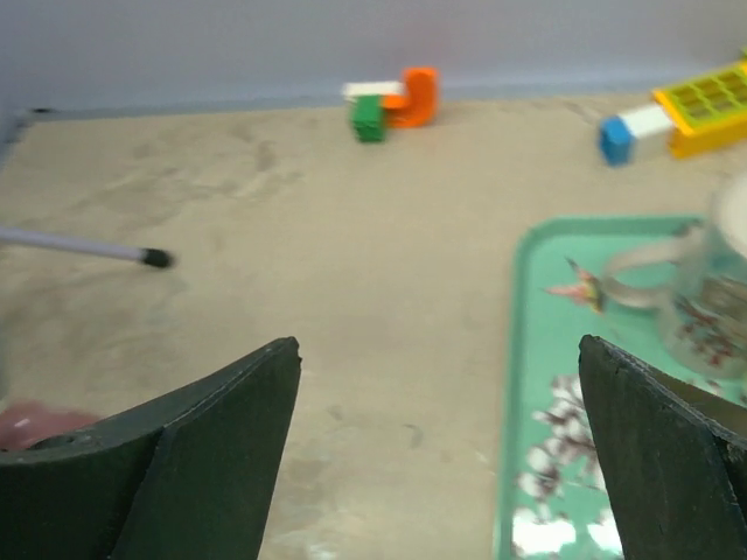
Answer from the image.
Q1. To tow the handle at (x=663, y=251) further from the centre of the photo, which side of it should the rope be tied to, left or right? Answer in JSON.
A1. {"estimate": "right"}

Q2. If I nudge the handle at (x=663, y=251) horizontally to decrease its separation from the gripper, does it move left or right? Answer in JSON.
A2. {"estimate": "left"}

Q3. From the middle of the image, which direction, left or right, should a sideways sweep go so that it reaches the border having never met the green tray at (x=553, y=506)? Answer in JSON.
A3. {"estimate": "left"}

